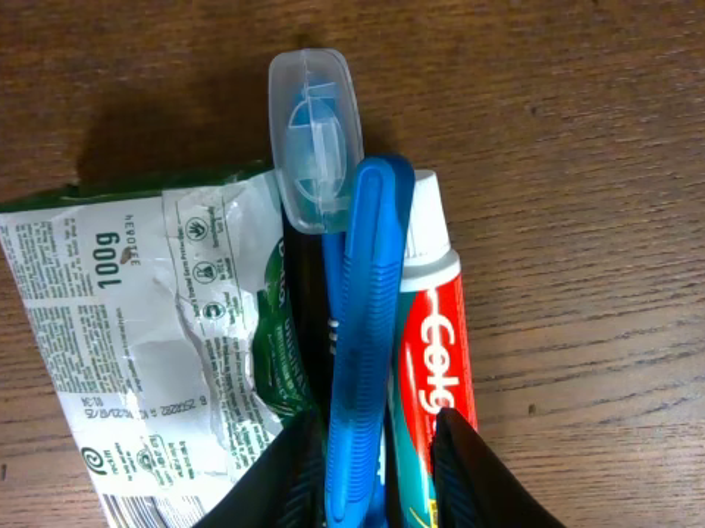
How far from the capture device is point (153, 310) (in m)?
0.098

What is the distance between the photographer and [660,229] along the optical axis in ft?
0.378

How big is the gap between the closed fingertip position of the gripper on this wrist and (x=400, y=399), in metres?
0.018

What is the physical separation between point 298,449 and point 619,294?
0.093 metres

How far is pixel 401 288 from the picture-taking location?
0.101m

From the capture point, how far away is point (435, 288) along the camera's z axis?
0.102 meters

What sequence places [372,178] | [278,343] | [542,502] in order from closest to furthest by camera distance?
[372,178] < [278,343] < [542,502]

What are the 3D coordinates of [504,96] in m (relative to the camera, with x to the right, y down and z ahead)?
(0.036, -0.040, 0.110)

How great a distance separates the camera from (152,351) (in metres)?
0.100

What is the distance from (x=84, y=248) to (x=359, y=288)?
0.054 m

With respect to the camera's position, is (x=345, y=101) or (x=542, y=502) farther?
(x=542, y=502)

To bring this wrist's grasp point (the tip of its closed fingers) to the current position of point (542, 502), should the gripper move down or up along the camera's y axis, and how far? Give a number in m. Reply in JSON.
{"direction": "down", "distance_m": 0.039}

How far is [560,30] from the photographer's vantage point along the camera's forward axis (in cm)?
10.5

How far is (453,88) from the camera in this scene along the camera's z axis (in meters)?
0.110

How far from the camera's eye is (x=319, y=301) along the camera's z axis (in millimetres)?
125

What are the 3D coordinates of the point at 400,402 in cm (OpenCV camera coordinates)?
(1.1, 3.3, 11.2)

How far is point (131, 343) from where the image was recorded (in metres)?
0.099

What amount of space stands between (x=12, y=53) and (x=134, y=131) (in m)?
0.032

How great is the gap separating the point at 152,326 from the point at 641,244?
11.7cm

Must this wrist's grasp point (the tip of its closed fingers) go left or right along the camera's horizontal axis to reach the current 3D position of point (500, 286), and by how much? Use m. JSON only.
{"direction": "right", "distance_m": 0.034}

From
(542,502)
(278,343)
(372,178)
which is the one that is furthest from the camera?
(542,502)

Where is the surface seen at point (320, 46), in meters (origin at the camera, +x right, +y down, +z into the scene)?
(-0.007, -0.050, 0.110)

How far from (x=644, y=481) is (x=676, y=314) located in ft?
0.179

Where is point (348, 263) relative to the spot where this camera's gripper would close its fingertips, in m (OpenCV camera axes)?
(-0.006, -0.034, 0.001)

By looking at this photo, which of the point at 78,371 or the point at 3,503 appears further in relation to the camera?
the point at 3,503

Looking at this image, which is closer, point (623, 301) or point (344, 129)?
point (344, 129)

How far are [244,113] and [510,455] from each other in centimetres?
12.0
